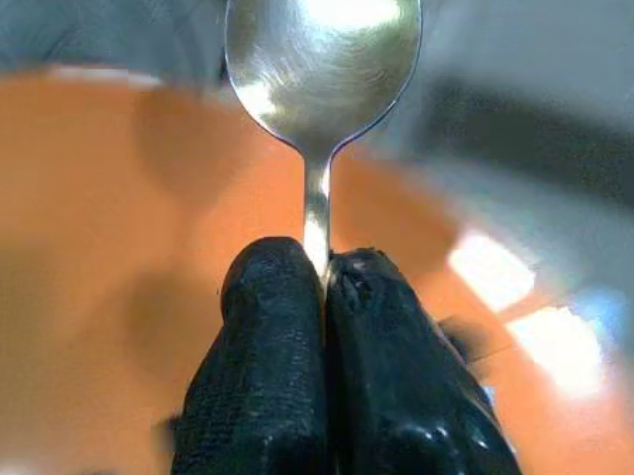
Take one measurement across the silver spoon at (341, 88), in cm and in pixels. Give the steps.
Actual size ~ 3.6 cm
Opposite edges: (234, 88), (405, 88)
Size in the image = 405 - 234 = 171 px
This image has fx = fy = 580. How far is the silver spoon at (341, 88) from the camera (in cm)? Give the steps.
Depth = focal length * actual size / size in the image = 580 * 3.6 / 171 = 12.2 cm
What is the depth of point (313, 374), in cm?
6.4
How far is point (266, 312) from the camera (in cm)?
7.1
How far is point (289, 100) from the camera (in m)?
0.123
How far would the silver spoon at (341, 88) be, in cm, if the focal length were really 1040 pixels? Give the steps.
Depth = focal length * actual size / size in the image = 1040 * 3.6 / 171 = 21.9 cm
